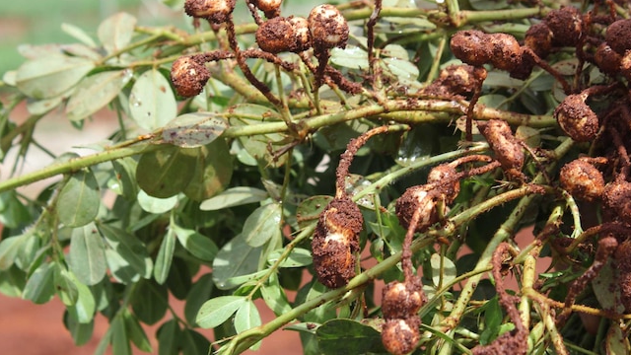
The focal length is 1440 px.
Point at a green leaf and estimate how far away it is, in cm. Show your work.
Position in the image: (51, 75)
Edge pixels: (17, 84), (93, 64)
Span in the image = √((93 − 17)² + (84 − 64)²) = 79 px
Actual span ≈ 3.5 cm
Depth = focal length × actual span ÷ span in the image = 1440 × 3.5 ÷ 79 = 63.8 cm
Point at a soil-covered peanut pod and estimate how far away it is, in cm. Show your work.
Position in the image: (336, 243)
Edge pixels: (330, 287), (343, 197)
Span in the image = √((343 − 330)² + (287 − 197)²) = 91 px
Actual span ≈ 3.0 cm
Depth = focal length × actual span ÷ span in the image = 1440 × 3.0 ÷ 91 = 47.5 cm
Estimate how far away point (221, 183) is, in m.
0.58
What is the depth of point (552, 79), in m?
0.59
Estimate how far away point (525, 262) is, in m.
0.49
